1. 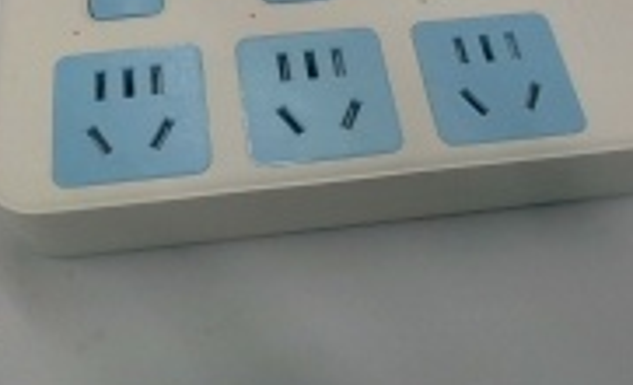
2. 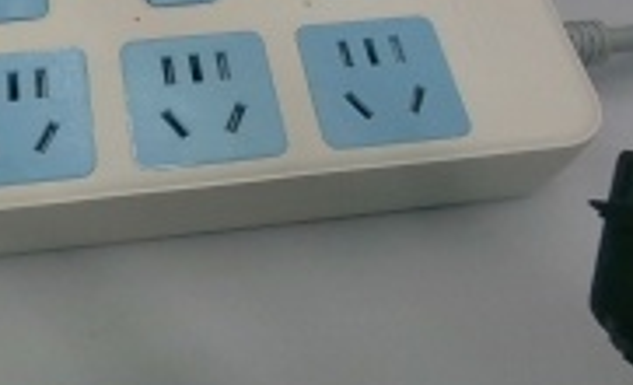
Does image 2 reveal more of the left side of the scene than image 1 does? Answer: no
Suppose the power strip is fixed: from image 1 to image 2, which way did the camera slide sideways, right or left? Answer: right
